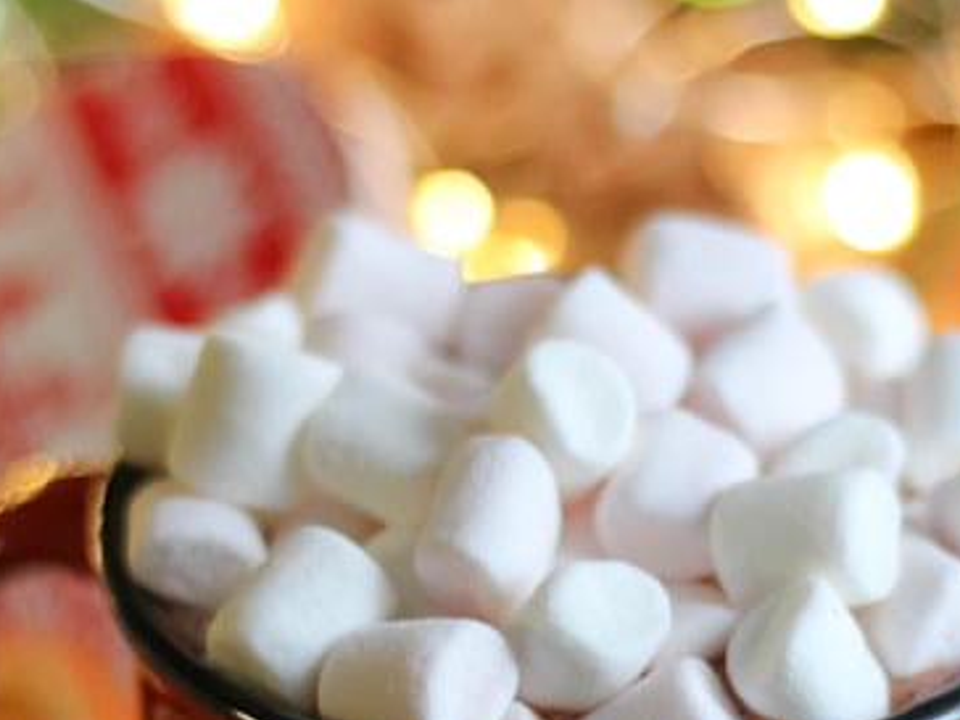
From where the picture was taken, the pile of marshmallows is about 0.35 metres away.
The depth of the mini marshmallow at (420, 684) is 0.32 metres.
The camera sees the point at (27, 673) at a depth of 0.46 metres.
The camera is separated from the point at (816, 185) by 0.55 metres.
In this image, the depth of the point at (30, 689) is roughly 0.46 metres.
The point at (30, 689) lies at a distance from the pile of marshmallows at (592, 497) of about 0.13 metres.
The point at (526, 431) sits 0.34 metres from the camera.
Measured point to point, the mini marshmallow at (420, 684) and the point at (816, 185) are 0.25 metres apart.
